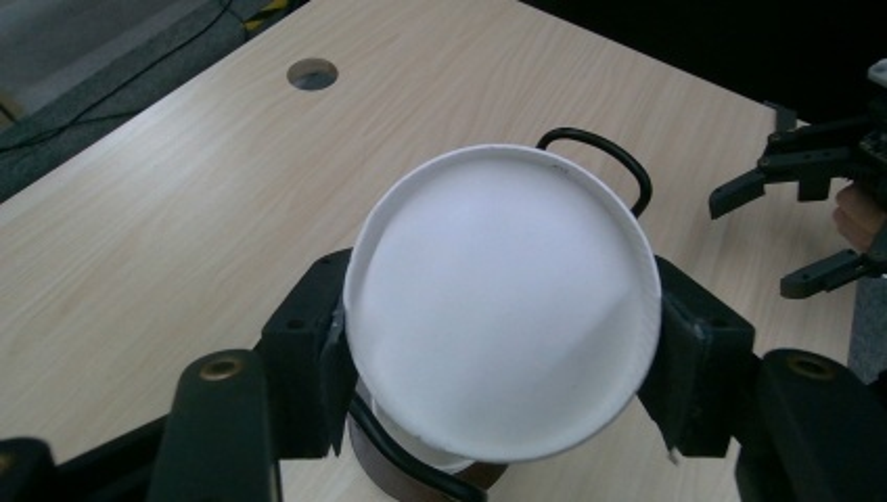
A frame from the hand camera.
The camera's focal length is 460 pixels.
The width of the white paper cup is 55 millimetres.
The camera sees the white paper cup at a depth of 81 millimetres.
